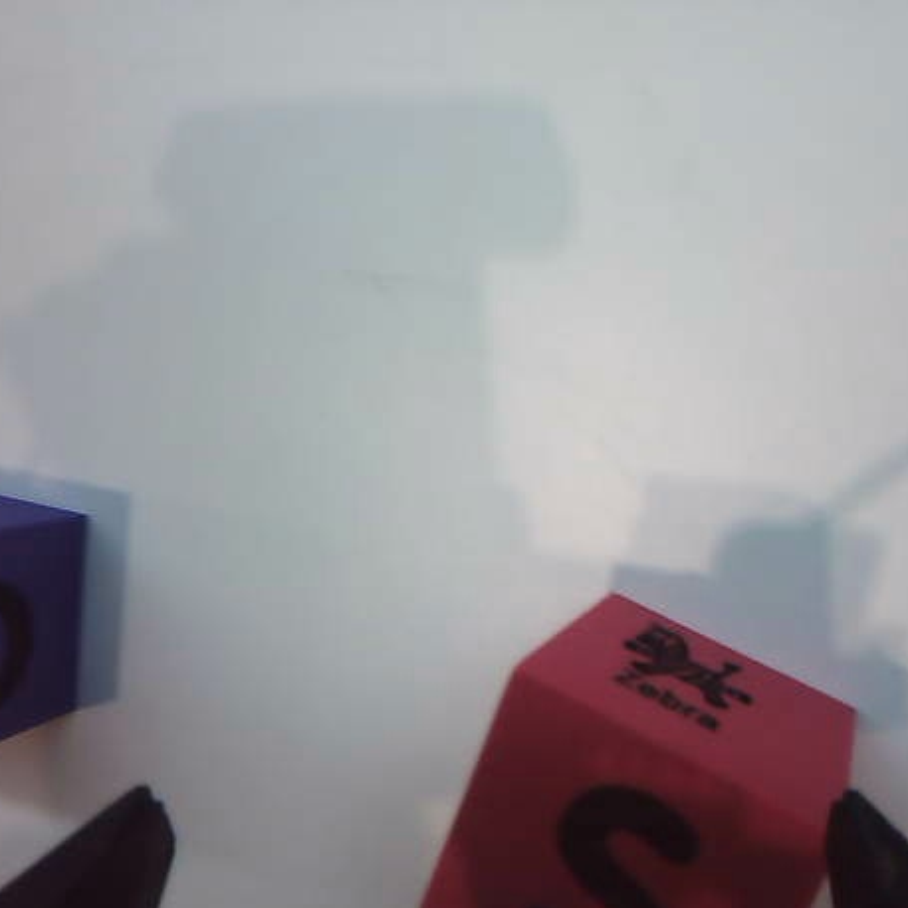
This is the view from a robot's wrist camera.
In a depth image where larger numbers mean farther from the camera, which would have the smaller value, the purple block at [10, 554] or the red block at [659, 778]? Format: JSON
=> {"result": "the red block"}
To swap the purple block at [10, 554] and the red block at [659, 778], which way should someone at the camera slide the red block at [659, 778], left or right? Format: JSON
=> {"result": "left"}
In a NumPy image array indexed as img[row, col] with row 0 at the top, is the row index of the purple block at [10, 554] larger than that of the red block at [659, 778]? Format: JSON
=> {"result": "no"}
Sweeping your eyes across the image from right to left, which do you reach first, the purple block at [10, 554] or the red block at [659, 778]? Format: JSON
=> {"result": "the red block"}
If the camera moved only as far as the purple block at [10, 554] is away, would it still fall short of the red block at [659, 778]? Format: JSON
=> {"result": "no"}
